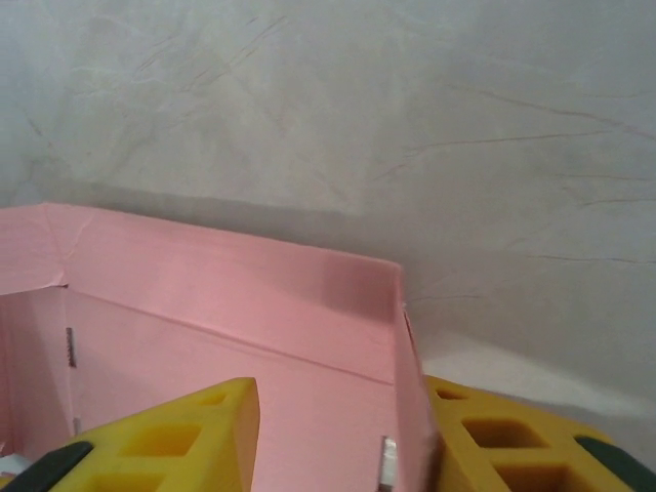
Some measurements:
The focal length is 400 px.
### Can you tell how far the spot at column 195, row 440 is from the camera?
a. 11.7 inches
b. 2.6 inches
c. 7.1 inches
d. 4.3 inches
b.

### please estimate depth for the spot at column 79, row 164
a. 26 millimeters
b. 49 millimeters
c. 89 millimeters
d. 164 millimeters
d.

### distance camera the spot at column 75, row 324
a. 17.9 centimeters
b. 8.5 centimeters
a.

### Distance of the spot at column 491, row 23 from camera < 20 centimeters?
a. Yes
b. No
a.

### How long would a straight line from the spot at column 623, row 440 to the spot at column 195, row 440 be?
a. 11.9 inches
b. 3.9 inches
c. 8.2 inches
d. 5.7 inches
b.

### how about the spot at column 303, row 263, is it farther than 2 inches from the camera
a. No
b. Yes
b.

